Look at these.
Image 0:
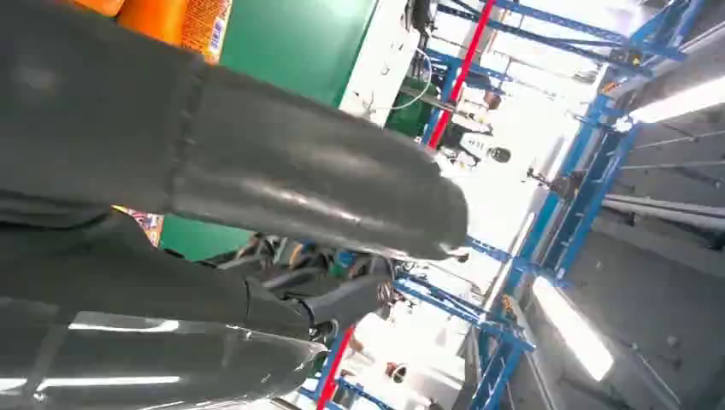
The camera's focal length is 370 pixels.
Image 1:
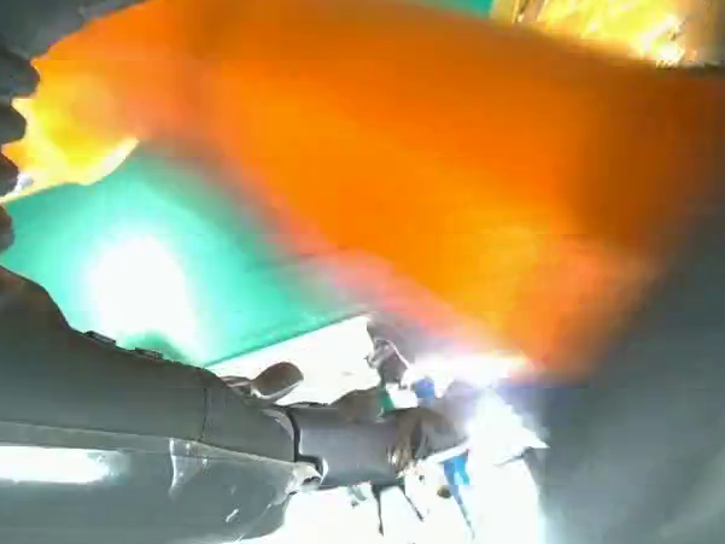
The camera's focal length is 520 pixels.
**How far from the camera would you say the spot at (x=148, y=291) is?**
By my estimate, the spot at (x=148, y=291) is 53.3 cm from the camera.

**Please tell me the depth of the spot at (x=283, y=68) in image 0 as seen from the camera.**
The spot at (x=283, y=68) in image 0 is at a depth of 58.9 cm.

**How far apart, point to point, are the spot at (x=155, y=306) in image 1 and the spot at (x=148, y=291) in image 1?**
The Euclidean distance from the spot at (x=155, y=306) in image 1 to the spot at (x=148, y=291) in image 1 measures 3.6 cm.

